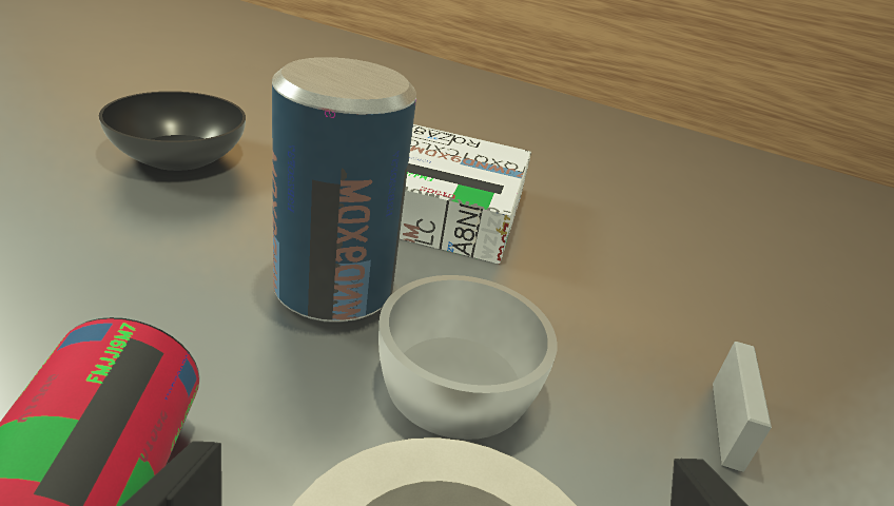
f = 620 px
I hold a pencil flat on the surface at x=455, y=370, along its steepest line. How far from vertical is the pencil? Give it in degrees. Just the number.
90
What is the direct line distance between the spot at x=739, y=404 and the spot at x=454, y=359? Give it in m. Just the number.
0.13
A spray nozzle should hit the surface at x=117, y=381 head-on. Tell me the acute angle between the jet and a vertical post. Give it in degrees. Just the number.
23
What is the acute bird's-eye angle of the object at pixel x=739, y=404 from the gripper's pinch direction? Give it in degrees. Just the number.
75
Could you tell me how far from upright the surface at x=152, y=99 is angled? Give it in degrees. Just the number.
10
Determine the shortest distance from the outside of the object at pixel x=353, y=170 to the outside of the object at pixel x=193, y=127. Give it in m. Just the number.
0.11
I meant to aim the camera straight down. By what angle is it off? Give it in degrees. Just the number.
58
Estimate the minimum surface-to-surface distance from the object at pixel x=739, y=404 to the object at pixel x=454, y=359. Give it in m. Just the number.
0.09
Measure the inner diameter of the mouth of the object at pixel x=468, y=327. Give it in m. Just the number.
0.07
